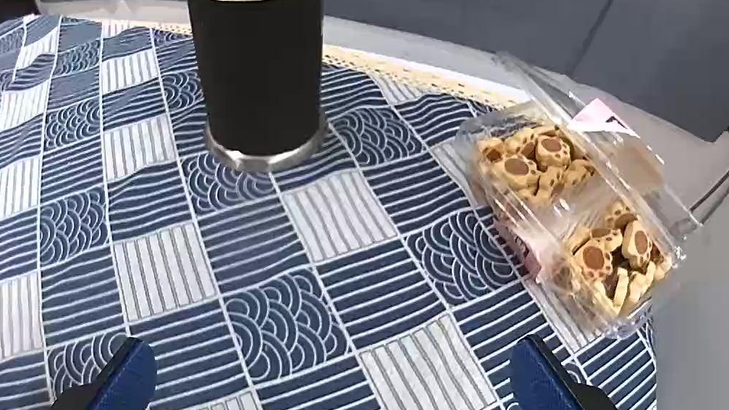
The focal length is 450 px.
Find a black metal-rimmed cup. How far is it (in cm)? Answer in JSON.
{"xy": [257, 48], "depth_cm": 29.8}
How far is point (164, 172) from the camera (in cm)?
38.4
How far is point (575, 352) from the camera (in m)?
0.285
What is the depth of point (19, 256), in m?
0.325
